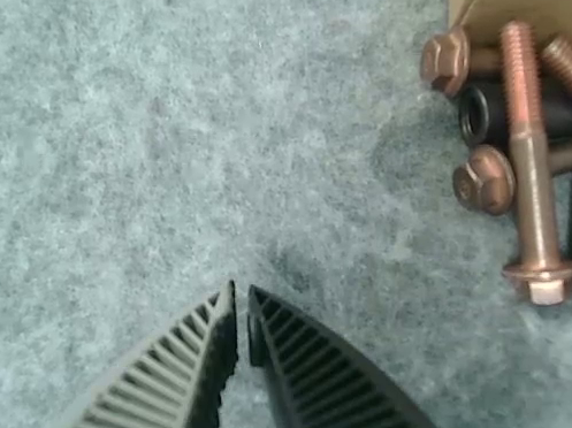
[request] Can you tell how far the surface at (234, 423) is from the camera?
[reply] 13.3 centimetres or so.
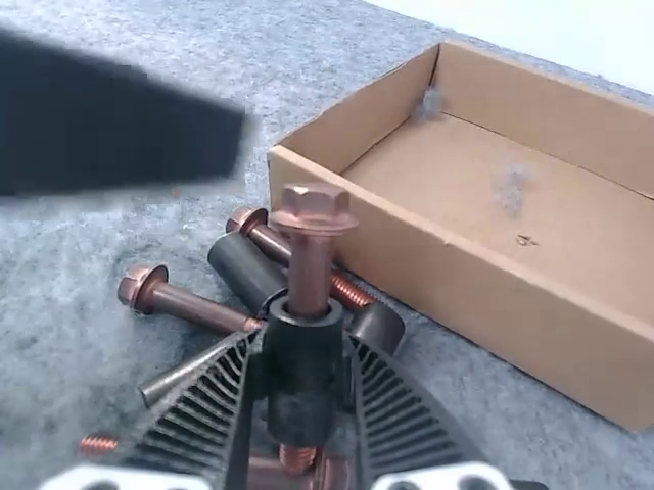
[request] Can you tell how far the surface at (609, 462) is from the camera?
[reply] 14.5 centimetres or so.
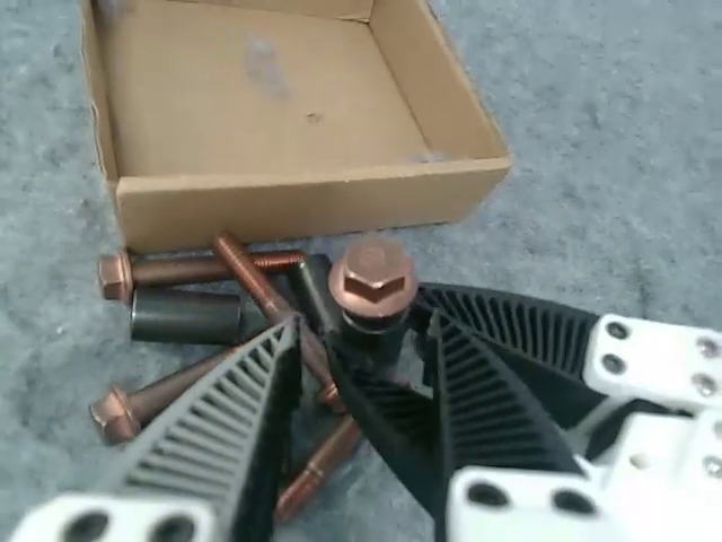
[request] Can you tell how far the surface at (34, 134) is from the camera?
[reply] 19.3 centimetres or so.
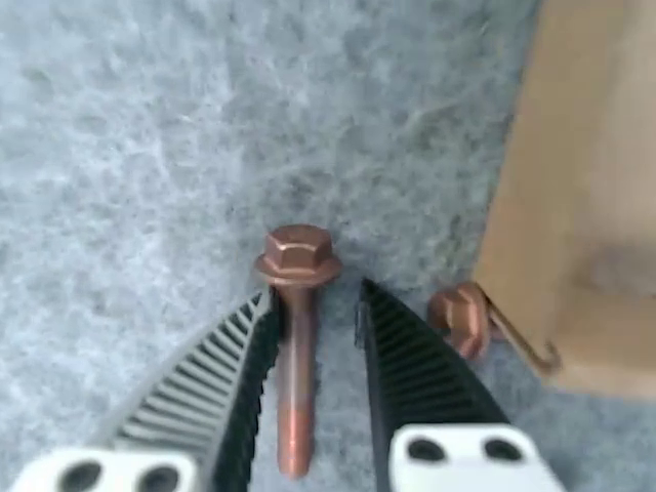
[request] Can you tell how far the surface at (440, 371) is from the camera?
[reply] 9.4 centimetres or so.
